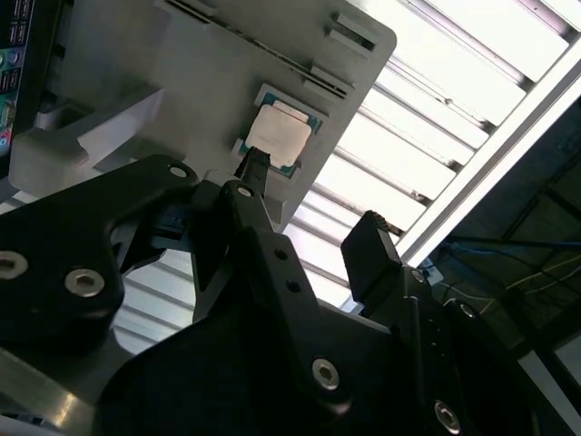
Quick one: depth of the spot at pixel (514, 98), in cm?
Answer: 28.1 centimeters
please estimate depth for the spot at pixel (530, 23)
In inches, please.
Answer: 10.0 inches
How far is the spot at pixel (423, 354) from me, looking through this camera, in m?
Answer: 0.081 meters
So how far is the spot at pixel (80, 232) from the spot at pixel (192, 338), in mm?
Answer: 32 millimeters
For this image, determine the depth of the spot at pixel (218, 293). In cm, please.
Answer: 9.8 centimeters
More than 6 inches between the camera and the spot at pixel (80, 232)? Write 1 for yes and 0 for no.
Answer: 0
